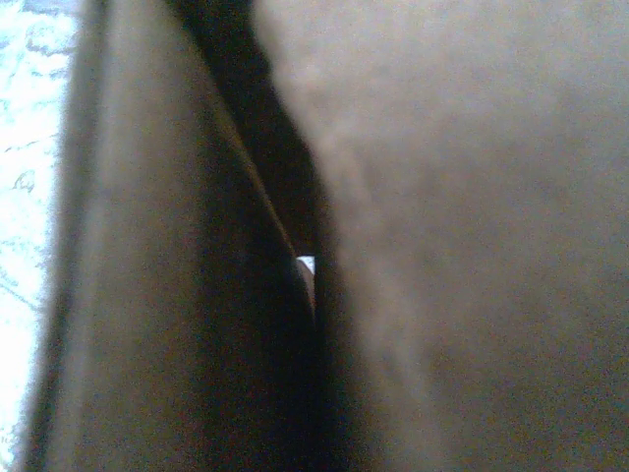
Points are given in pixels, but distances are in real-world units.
The Euclidean distance from the spot at [21, 80] to the spot at [54, 55] measures 3 cm.
The Euclidean distance from the spot at [45, 153] to the spot at [18, 241] measures 6 cm.
The Euclidean distance from the spot at [63, 83] to the spot at [37, 100] measures 2 cm.
Relative to the camera, the spot at [63, 83] sits at a depth of 25 cm.
In the comparison between the spot at [30, 157] and the spot at [54, 55], the closer to the camera is the spot at [30, 157].
